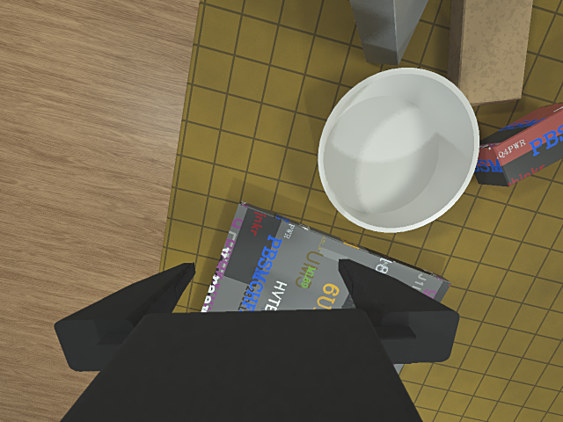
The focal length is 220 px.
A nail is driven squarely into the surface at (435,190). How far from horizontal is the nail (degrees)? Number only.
12
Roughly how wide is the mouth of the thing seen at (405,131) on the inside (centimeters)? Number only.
10.1
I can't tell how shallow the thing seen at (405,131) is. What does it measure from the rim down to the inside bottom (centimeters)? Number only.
2.7
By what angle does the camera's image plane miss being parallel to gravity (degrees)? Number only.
78
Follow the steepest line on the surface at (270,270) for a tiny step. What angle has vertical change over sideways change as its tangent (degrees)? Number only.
0
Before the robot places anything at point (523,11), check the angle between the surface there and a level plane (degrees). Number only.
0
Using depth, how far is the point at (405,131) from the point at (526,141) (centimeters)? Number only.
7.5
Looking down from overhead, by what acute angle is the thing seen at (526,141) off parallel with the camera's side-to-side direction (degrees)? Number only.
31
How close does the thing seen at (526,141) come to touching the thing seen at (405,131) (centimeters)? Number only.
1.4
